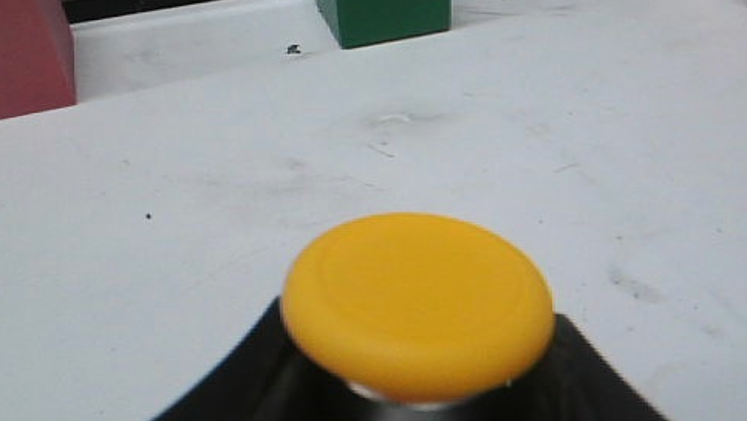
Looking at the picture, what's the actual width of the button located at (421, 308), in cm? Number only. 3.7
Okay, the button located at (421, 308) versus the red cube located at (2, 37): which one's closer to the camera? button
